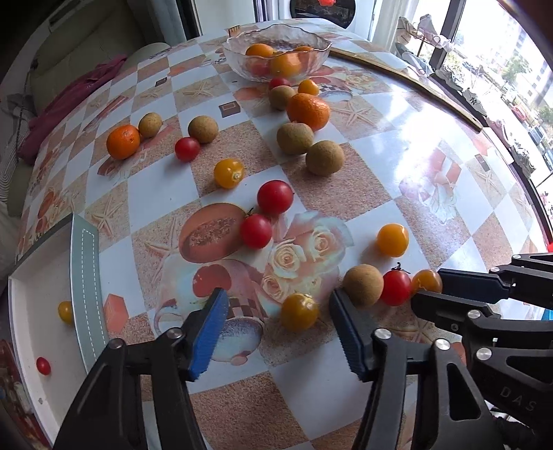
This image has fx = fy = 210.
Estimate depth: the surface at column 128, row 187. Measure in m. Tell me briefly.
Its depth is about 0.158 m.
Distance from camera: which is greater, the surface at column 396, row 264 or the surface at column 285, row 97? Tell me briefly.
The surface at column 285, row 97, I'd say.
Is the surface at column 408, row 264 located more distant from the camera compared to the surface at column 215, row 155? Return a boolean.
false
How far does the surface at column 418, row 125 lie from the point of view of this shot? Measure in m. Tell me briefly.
Close to 0.177 m.
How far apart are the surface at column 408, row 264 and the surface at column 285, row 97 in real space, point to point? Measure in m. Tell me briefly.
About 0.171 m apart.
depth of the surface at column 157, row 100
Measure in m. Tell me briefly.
Its depth is about 0.206 m.
